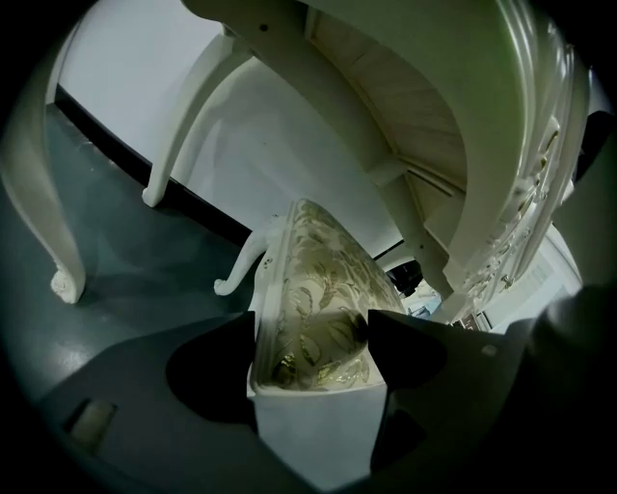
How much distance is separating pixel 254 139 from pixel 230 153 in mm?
91

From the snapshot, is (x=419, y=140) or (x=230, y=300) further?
(x=230, y=300)

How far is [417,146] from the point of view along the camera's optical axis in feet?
0.70

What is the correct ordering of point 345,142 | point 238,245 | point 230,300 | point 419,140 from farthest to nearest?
point 238,245, point 230,300, point 345,142, point 419,140

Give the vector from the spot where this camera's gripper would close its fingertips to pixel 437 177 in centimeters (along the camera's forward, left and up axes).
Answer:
(11.5, -24.9, 19.1)

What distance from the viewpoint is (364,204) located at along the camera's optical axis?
0.53m

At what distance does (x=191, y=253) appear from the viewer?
17.35 inches

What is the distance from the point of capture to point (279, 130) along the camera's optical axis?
0.35 meters

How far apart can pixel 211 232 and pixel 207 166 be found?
274 mm

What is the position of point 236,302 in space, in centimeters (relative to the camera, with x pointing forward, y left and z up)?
(47.8, 26.6, -20.9)

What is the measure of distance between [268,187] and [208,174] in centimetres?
21.7

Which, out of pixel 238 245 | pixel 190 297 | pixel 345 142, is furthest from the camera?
pixel 238 245

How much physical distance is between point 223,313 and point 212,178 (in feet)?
1.50

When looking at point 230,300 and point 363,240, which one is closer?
point 230,300

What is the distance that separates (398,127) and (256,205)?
484 millimetres

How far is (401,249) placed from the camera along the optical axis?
636 millimetres

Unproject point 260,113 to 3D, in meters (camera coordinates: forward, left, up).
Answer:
(0.308, 0.135, 0.360)

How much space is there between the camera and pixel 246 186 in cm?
46.2

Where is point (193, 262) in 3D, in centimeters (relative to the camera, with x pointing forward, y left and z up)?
(43.0, 40.9, -6.3)

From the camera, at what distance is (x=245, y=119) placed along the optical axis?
31.4cm

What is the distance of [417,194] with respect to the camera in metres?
0.35

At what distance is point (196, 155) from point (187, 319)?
1.681 feet

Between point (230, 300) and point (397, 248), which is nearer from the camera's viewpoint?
point (230, 300)

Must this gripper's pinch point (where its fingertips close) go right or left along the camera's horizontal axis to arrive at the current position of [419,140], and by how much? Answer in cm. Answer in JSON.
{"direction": "right", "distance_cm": 19.5}

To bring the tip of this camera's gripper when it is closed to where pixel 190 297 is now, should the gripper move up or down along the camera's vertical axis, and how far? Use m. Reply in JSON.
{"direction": "down", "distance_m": 0.111}

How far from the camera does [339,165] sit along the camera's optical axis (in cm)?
42.6

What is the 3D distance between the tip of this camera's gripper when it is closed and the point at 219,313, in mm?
463
